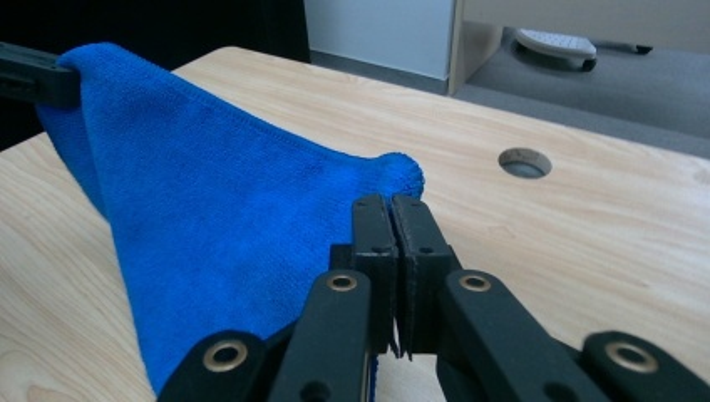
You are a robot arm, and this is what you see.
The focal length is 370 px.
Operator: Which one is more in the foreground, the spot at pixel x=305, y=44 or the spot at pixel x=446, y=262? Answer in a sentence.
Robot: The spot at pixel x=446, y=262 is closer.
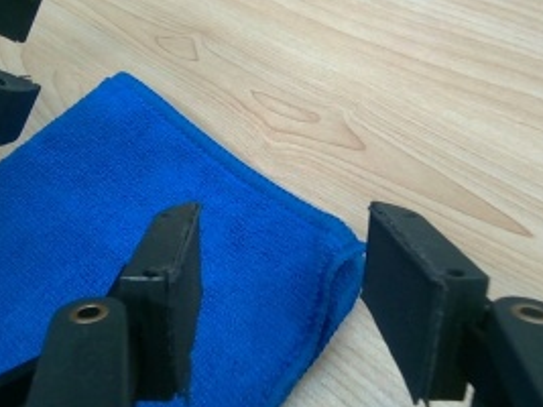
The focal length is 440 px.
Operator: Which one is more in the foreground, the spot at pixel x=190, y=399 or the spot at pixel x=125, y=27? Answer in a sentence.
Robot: The spot at pixel x=190, y=399 is closer.
